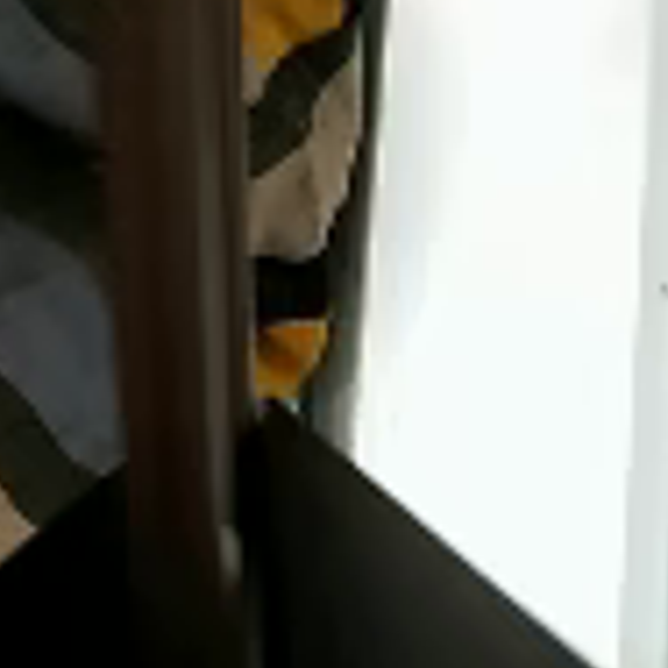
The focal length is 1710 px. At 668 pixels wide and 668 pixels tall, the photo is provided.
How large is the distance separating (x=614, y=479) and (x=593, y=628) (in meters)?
0.028

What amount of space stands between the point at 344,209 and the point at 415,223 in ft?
0.047

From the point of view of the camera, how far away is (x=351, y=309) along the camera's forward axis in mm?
313

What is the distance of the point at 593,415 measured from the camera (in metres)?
0.333

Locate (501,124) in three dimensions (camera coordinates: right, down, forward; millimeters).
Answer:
(32, -40, 327)

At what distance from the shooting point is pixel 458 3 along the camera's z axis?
1.066 ft

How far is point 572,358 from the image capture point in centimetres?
33.2

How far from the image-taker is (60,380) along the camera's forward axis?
0.868 feet

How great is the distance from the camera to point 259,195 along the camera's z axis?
278 mm

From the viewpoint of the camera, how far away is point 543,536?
328 millimetres

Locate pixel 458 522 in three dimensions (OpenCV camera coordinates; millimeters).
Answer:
(23, 35, 320)

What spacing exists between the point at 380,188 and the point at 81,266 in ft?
0.228

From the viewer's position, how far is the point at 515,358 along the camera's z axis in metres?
0.327

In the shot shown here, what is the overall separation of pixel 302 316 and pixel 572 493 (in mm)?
70

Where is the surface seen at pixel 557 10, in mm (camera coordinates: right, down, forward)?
(44, -63, 334)

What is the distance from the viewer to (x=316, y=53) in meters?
0.285

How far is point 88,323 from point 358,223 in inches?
2.62
